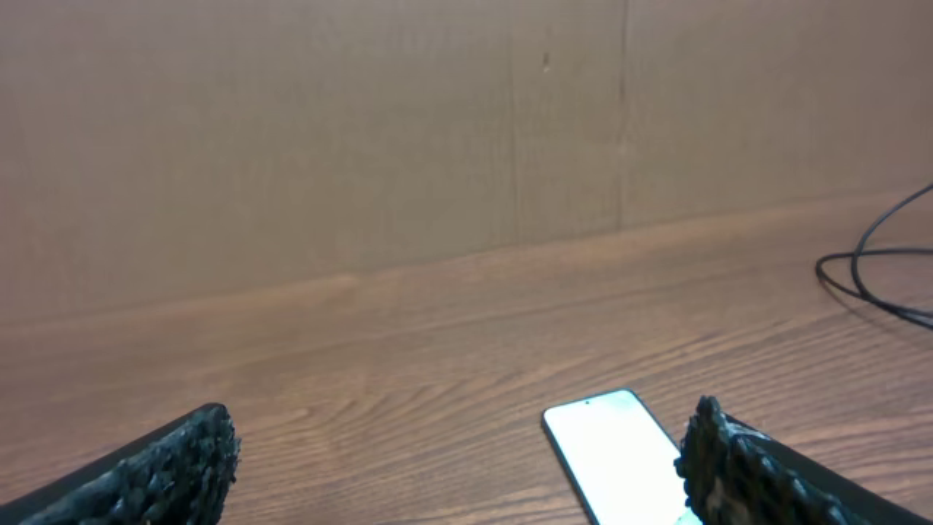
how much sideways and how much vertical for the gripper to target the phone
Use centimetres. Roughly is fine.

right 10 cm, then down 18 cm

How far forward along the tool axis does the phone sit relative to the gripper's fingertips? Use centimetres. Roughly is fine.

16 cm

